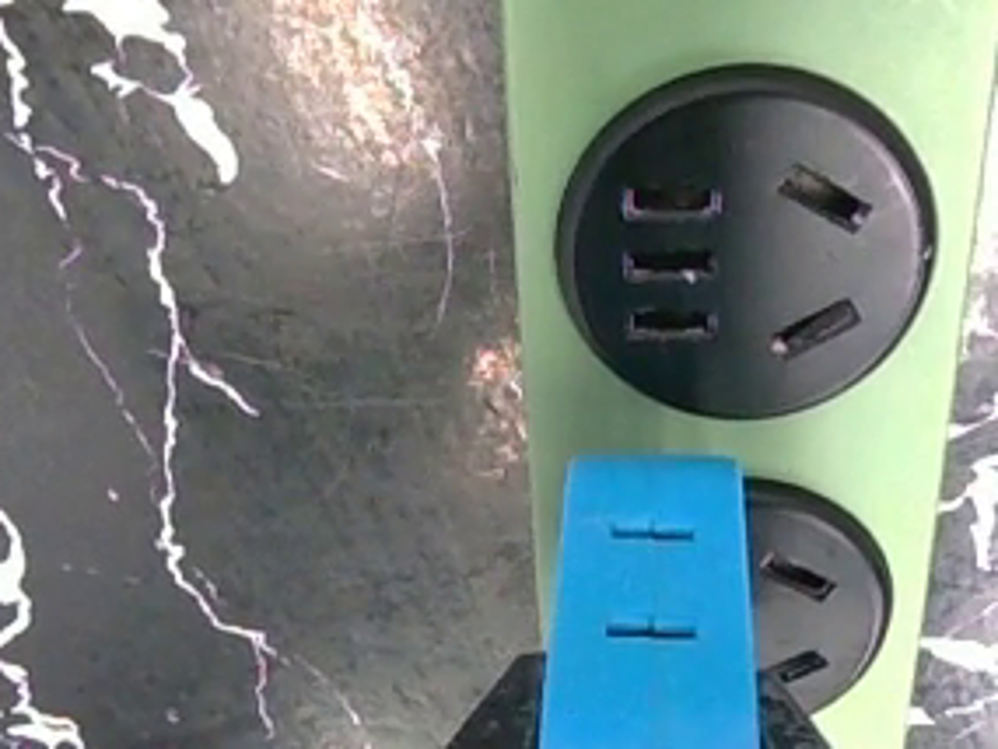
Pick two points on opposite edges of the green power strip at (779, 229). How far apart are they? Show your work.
Real size ≈ 4.4 cm
Opposite edges: (516, 229), (971, 229)
Size in pixels = 971 − 516 = 455 px
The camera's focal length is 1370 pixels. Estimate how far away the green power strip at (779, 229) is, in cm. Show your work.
Depth = focal length × real size ÷ size in pixels = 1370 × 4.4 ÷ 455 = 13.2 cm
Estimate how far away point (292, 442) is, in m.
0.179
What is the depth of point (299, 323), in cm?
16.9
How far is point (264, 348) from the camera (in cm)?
17.1
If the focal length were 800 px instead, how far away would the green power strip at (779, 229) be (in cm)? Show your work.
Depth = focal length × real size ÷ size in pixels = 800 × 4.4 ÷ 455 = 7.7 cm
